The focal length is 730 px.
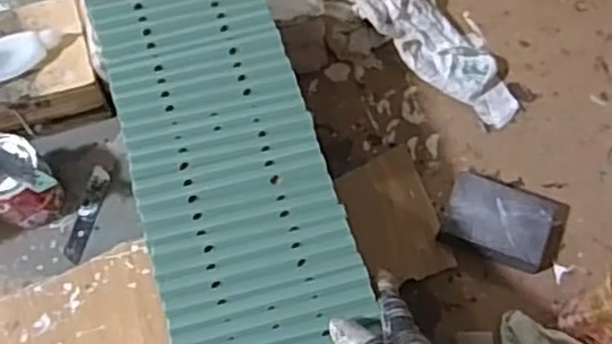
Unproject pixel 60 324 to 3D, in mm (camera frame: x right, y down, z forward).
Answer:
(-225, 140, 672)

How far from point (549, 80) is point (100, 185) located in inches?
19.20

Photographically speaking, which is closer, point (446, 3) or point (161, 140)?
point (161, 140)

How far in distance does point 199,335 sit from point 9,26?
1.342ft

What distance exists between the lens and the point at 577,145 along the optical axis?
753 millimetres

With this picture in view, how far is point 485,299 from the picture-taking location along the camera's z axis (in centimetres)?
67.2

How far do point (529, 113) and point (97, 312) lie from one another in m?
0.484

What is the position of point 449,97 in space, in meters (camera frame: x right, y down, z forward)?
(0.154, -0.079, 0.774)

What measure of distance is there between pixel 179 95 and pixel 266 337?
21.9 cm

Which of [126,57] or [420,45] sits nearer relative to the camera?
[126,57]

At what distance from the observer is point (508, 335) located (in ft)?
2.100

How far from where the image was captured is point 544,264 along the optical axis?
69.1 centimetres

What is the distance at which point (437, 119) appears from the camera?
30.27 inches

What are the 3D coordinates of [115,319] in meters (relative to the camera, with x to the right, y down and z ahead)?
(-0.175, 0.137, 0.674)

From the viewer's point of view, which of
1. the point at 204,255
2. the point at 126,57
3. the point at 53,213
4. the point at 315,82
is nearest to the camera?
the point at 204,255

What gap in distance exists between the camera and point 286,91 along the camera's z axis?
0.602 metres

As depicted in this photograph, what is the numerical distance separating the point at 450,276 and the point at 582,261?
0.130m

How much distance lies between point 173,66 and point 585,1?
1.605 ft

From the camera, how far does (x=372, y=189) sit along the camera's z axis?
0.731 metres

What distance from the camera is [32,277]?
699 millimetres

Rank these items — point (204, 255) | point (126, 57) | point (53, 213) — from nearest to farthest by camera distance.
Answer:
point (204, 255), point (126, 57), point (53, 213)

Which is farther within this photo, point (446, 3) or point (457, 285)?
point (446, 3)

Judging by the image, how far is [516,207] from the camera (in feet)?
2.263
